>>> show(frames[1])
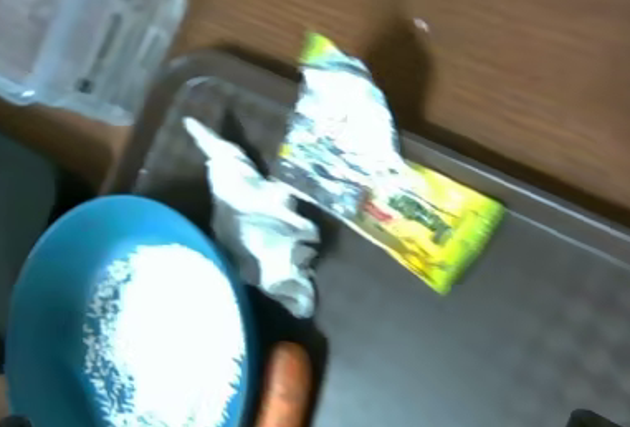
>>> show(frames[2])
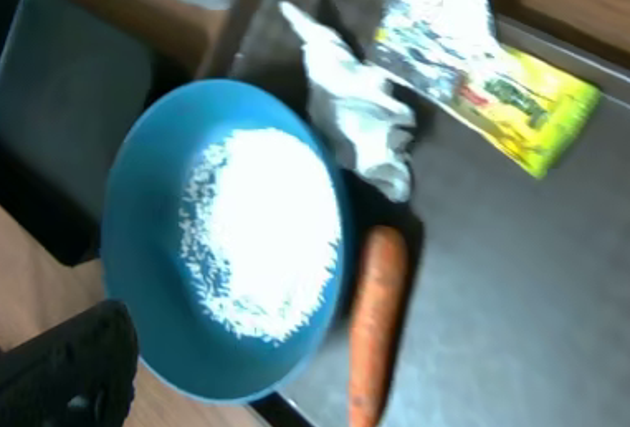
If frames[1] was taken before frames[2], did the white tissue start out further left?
yes
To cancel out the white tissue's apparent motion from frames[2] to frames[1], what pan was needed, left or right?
left
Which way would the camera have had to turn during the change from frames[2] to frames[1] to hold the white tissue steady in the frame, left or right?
left
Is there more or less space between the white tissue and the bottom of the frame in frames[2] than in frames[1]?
more
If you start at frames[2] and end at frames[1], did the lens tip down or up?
up
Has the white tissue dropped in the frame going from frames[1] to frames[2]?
no
